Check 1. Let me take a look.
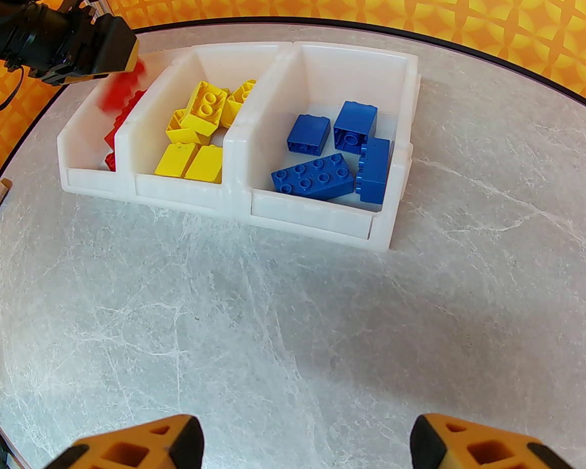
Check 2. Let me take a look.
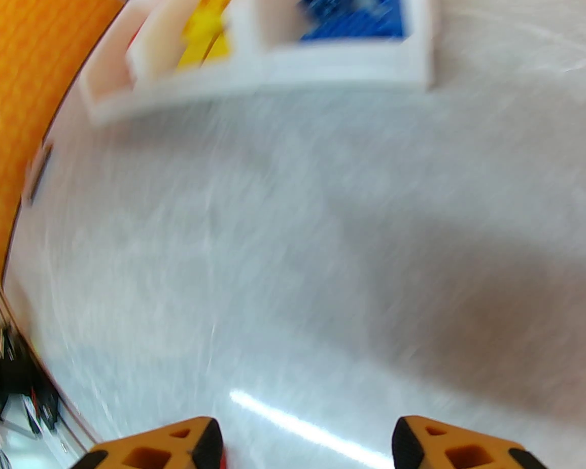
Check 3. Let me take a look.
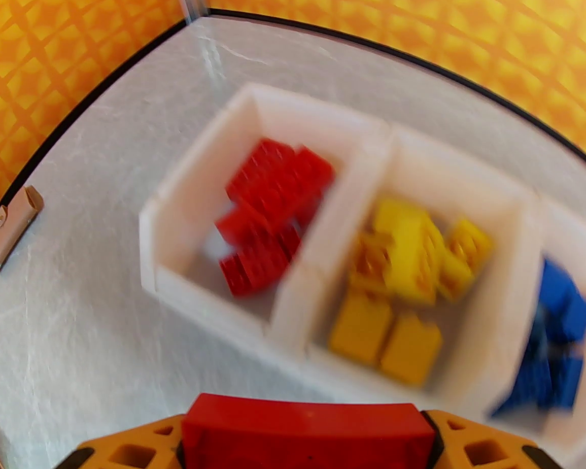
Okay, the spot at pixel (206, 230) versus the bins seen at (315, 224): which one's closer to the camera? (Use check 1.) the bins seen at (315, 224)
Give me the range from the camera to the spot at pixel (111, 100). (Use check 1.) 35.8 centimeters
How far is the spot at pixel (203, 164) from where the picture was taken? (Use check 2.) 26.9 centimeters
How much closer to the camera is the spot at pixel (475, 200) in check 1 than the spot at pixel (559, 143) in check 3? 4.8 centimeters
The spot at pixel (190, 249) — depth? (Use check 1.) 29.5 centimeters
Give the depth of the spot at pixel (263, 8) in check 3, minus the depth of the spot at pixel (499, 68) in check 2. 28.3 centimeters
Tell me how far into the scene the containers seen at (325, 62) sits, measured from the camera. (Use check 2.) 19.1 centimeters
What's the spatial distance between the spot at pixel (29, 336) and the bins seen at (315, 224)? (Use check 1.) 34.0 centimeters
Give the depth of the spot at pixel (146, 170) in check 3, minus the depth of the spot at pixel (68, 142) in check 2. -10.4 centimeters
